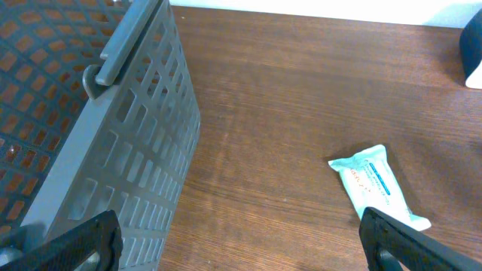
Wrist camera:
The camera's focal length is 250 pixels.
Work out how far left or right the grey plastic basket near (116, 168) is from the claw. [cm] Tell me briefly.

Something like 9.8cm left.

Along the tool's pointing axis, how far past the tip is the grey plastic basket near (116, 168) (cm)? Tell me briefly.

The grey plastic basket near (116, 168): 8.8cm.

